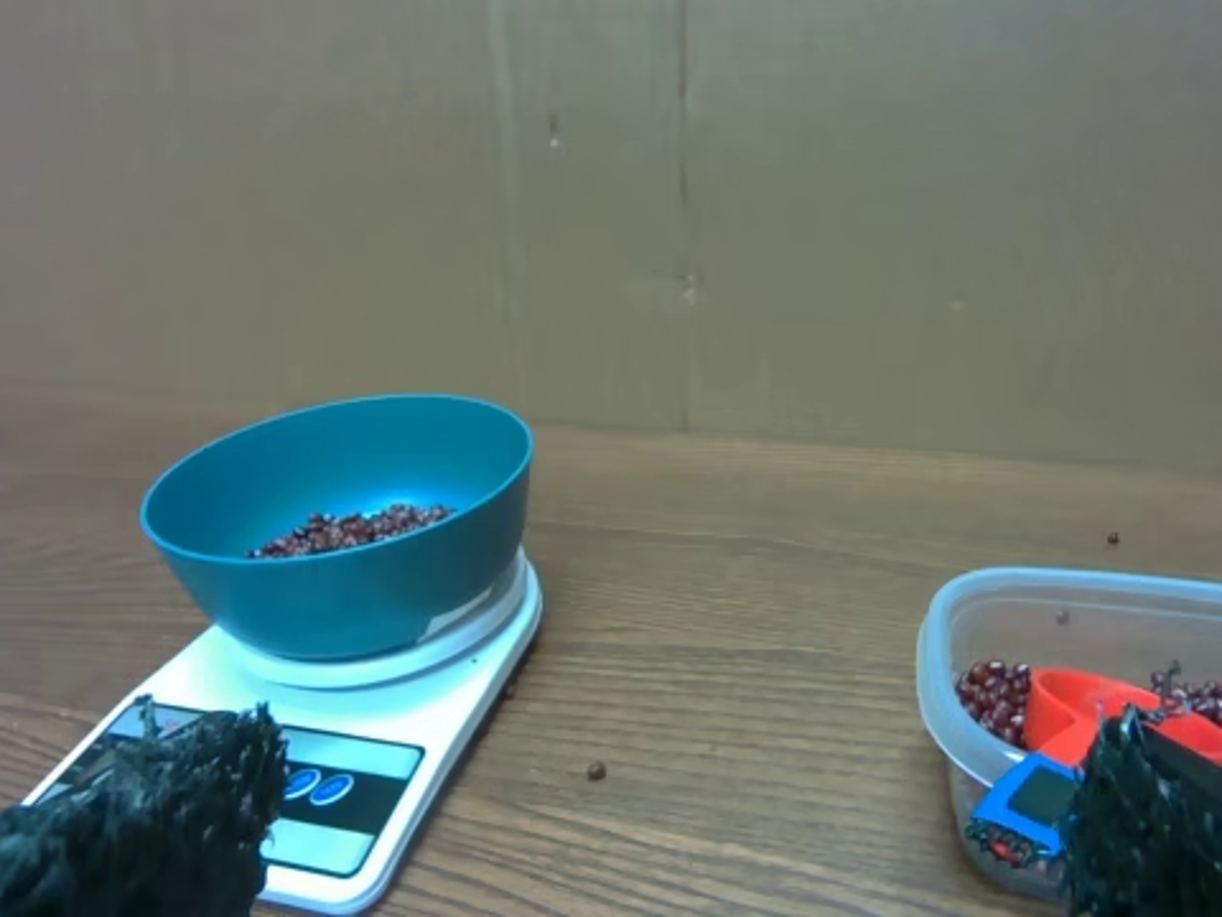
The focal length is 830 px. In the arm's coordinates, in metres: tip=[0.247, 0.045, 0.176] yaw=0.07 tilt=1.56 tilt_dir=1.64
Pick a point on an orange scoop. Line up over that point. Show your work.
Orange scoop: at (1080, 699)
Going straight down, the gripper lands: below the picture
Offset right in the picture ≈ 0.142 m
Offset up in the picture ≈ 0.165 m
Picture right, in the arm's axes = (cos(yaw), sin(yaw)) = (cos(0.07), sin(0.07)) = (0.998, 0.070)
Picture up, in the arm's axes = (-sin(yaw), cos(yaw)) = (-0.070, 0.998)
Move = offset right × picture right + offset up × picture up = 0.142 × (0.998, 0.070) + 0.165 × (-0.070, 0.998) = (0.130, 0.175) m
Goal = tip + move = (0.247, 0.045) + (0.130, 0.175) = (0.377, 0.220) m
Distance to move = √(0.130² + 0.175²) = 0.218 m
Lined up to begin with (within 0.02 m)? 0.218 ≥ 0.02, so no
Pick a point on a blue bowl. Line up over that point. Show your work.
Blue bowl: at (350, 457)
Going straight down, the gripper lands: below the picture
Offset right in the picture ≈ -0.186 m
Offset up in the picture ≈ 0.333 m
Picture right, in the arm's axes = (cos(yaw), sin(yaw)) = (cos(0.07), sin(0.07)) = (0.998, 0.070)
Picture up, in the arm's axes = (-sin(yaw), cos(yaw)) = (-0.070, 0.998)
Move = offset right × picture right + offset up × picture up = -0.186 × (0.998, 0.070) + 0.333 × (-0.070, 0.998) = (-0.209, 0.319) m
Goal = tip + move = (0.247, 0.045) + (-0.209, 0.319) = (0.038, 0.364) m
Distance to move = √((-0.209)² + 0.319²) = 0.381 m
Lined up to begin with (within 0.02 m)? 0.381 ≥ 0.02, so no
